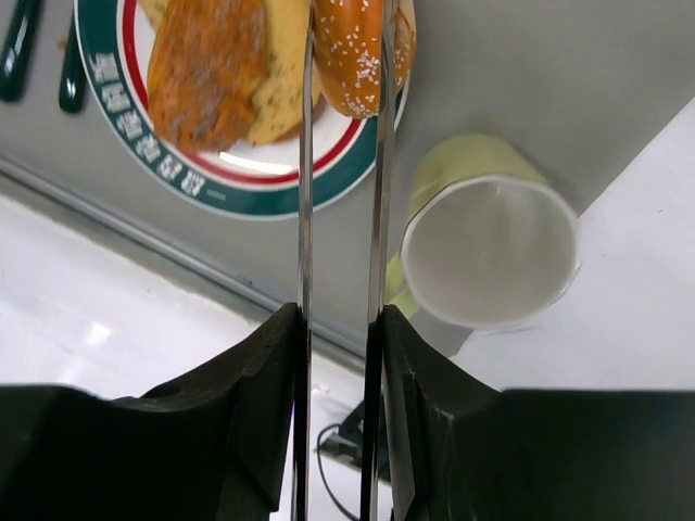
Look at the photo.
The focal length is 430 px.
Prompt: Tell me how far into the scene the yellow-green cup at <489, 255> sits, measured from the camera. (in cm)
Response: Depth: 23.2 cm.

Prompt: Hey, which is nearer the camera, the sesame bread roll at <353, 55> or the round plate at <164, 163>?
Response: That would be the sesame bread roll.

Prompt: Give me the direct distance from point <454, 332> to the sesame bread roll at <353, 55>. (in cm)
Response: Best guess: 23.2 cm.

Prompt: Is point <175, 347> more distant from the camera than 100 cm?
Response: no

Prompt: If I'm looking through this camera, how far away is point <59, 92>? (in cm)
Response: It's roughly 28.8 cm from the lens.

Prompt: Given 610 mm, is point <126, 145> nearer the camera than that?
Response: yes

